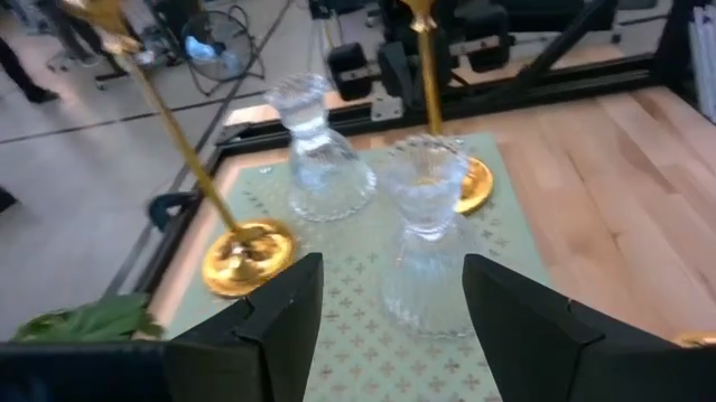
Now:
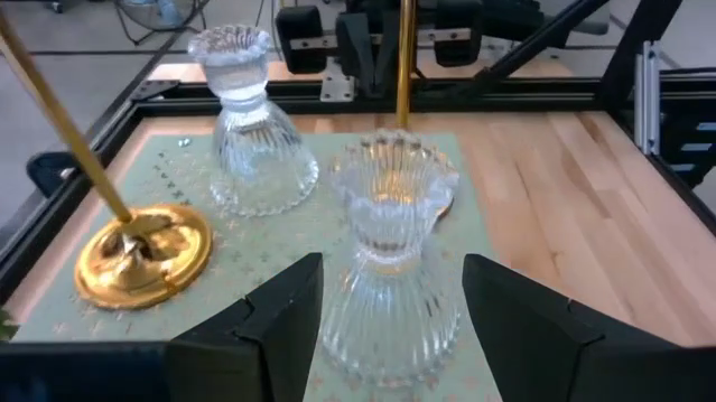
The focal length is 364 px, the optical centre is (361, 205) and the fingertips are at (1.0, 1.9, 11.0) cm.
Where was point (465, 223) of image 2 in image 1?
[504, 209]
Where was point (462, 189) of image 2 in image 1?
[499, 179]
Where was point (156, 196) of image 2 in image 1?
[249, 215]
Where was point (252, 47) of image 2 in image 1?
[312, 89]
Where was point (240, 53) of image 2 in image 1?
[304, 95]
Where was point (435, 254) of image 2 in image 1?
[476, 233]
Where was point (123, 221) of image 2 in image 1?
[233, 231]
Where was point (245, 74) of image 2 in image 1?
[309, 110]
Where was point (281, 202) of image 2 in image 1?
[348, 207]
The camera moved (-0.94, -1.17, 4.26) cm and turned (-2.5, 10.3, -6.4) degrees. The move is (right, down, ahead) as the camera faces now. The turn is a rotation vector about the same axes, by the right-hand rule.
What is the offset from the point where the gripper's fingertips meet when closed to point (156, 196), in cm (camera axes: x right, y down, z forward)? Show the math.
In image 1: (249, 215)
Lens distortion: small, but the shift is too small to rely on once the turn is undone
Depth by eye ≈ 22.3 cm
Right of the camera ≈ -12.7 cm
Down from the camera ≈ -0.5 cm
Offset = (right, down, depth) - fingertips = (-12.7, -0.5, 22.3) - (1.0, 1.9, 11.0) = (-13.7, -2.4, 11.3) cm
Between the fingers? no
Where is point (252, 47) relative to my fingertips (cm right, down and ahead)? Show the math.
In image 1: (312, 89)
Lens distortion: small
Corrected for the turn = (312, 89) rotated by (2.5, -10.3, 6.4) degrees = (257, 58)
Disparity in y = 58 - 47 = 11 px
Pixels from centre = 58 - 205 = -147 px
Depth = (focal length · move down - pixels from centre · move ahead) / disparity = (364 · (-1.17) - (-147) · 4.26) / 11 = (-425.88 - (-626.22)) / 11 = 200.34 / 11 = 18.2 cm
Right of the camera = (x - centre x) · depth / focal length = (252 - 361) · 18.2 / 364 = -5.5 cm
Down from the camera = (y - centre y) · depth / focal length = (47 - 205) · 18.2 / 364 = -7.9 cm
Offset = (right, down, depth) - fingertips = (-5.5, -7.9, 18.2) - (1.0, 1.9, 11.0) = (-6.5, -9.8, 7.2) cm
Between the fingers? no
